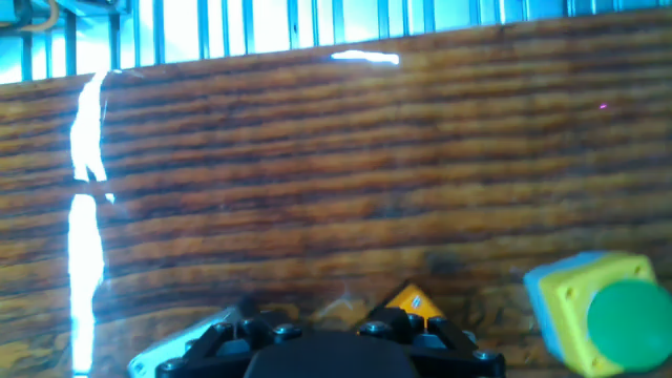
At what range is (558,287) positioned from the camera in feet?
1.115

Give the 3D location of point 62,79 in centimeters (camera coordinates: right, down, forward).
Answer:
(-24.6, -9.4, 42.3)

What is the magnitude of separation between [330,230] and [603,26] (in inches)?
11.63

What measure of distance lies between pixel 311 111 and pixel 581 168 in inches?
9.35

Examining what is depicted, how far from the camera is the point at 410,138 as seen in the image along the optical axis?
0.414m

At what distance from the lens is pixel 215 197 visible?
1.364ft

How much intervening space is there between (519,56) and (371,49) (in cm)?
12.9

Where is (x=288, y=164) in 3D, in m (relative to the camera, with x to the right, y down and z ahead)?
(-0.045, -0.018, 0.415)

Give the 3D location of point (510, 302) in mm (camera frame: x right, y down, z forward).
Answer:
(146, 101, 405)

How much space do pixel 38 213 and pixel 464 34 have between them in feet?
1.331

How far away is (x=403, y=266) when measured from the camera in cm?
40.9

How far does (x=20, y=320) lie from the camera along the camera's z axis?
0.414 m

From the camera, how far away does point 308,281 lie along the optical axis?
41.0cm

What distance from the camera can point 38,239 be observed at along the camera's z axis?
41.7 centimetres

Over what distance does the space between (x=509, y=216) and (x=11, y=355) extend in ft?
1.475

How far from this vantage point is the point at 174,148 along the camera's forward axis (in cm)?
41.8

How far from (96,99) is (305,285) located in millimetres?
247

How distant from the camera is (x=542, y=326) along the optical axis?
0.396 meters
